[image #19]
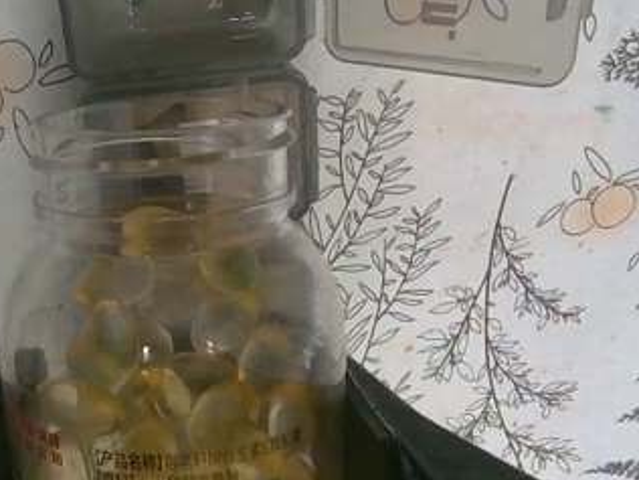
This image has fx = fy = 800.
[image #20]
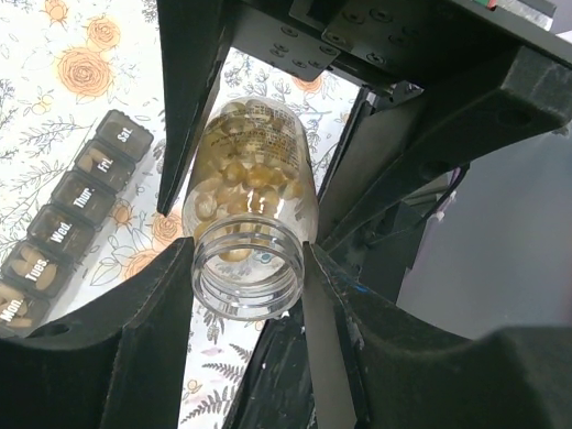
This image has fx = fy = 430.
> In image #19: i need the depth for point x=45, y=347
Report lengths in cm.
10 centimetres.
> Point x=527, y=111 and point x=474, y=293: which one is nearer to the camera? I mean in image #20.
Point x=527, y=111.
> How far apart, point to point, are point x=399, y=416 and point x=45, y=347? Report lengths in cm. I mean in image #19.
5 centimetres.
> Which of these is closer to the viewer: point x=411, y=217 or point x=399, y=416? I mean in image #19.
Point x=399, y=416.
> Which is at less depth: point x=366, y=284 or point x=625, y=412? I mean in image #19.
Point x=366, y=284.
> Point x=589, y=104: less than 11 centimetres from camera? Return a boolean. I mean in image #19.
False
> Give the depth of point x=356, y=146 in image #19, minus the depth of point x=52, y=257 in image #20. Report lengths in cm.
-11 centimetres.
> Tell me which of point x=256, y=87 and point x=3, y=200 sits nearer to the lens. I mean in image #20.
Point x=3, y=200.
